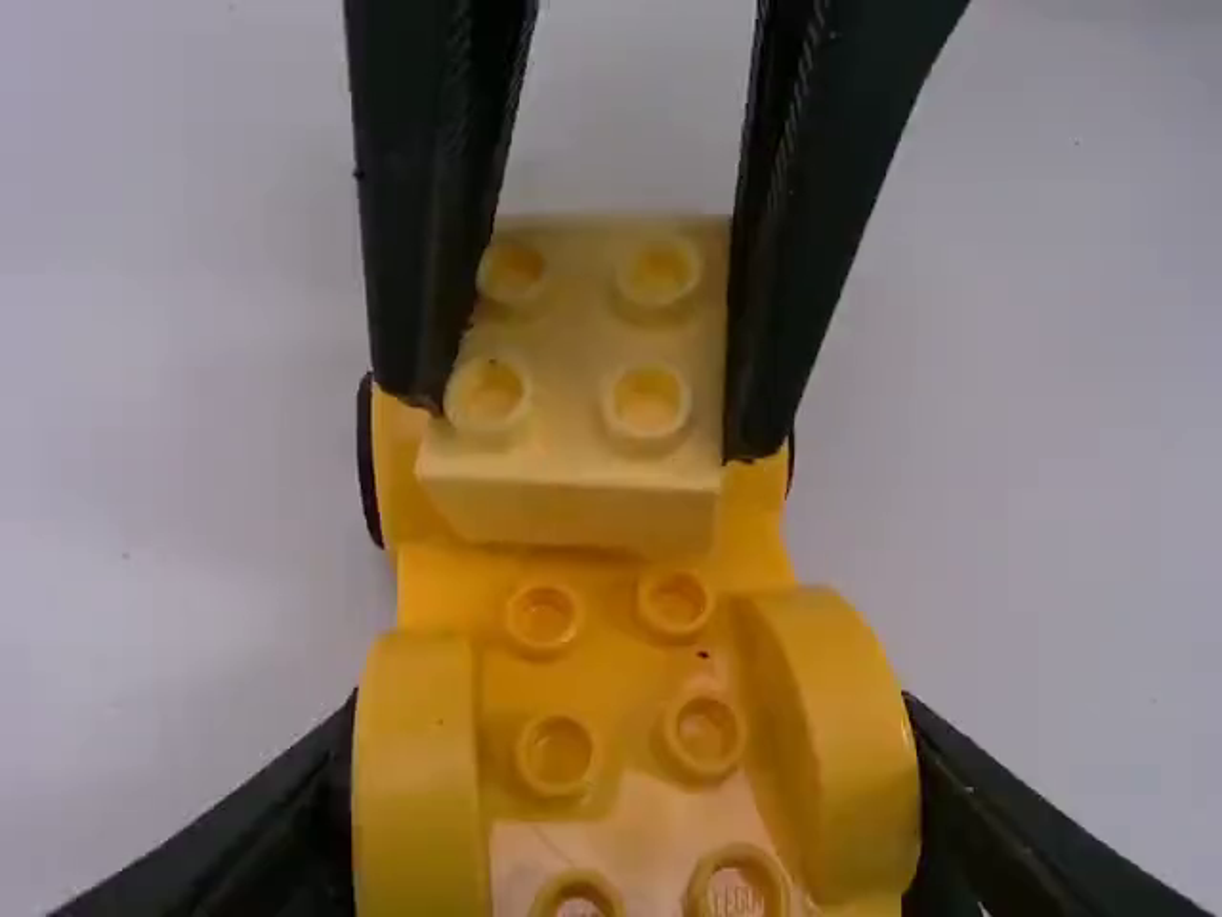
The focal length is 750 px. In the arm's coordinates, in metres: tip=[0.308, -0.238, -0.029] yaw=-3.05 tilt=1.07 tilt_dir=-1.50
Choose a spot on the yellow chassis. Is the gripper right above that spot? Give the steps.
Yellow chassis: at (535, 671)
Spot straight below the gripper: (631, 736)
Gap right in the image ≈ -0.012 m
Gap up in the image ≈ 0.003 m
Image right, in the arm's axes = (cos(yaw), sin(yaw)) = (cos(-3.05), sin(-3.05)) = (-0.996, -0.091)
Image up, in the arm's axes = (-sin(yaw), cos(yaw)) = (0.091, -0.996)
Move = gap right * image right + gap up * image up = -0.012 * (-0.996, -0.091) + 0.003 * (0.091, -0.996) = (0.012, -0.002) m
New position = tip + move = (0.308, -0.238) + (0.012, -0.002) = (0.320, -0.240) m
Length of the move = sqrt(0.012^2 + (-0.002)^2) = 0.012 m
Lined up (within 0.02 m)? 0.012 < 0.02, so yes
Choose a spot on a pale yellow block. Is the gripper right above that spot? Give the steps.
Pale yellow block: at (569, 325)
Spot straight below the gripper: (631, 736)
Gap right in the image ≈ -0.009 m
Gap up in the image ≈ 0.034 m
Image right, in the arm's axes = (cos(yaw), sin(yaw)) = (cos(-3.05), sin(-3.05)) = (-0.996, -0.091)
Image up, in the arm's axes = (-sin(yaw), cos(yaw)) = (0.091, -0.996)
Move = gap right * image right + gap up * image up = -0.009 * (-0.996, -0.091) + 0.034 * (0.091, -0.996) = (0.012, -0.033) m
New position = tip + move = (0.308, -0.238) + (0.012, -0.033) = (0.320, -0.271) m
Length of the move = sqrt(0.012^2 + (-0.033)^2) = 0.035 m
Lined up (within 0.02 m)? 0.035 >= 0.02, so no
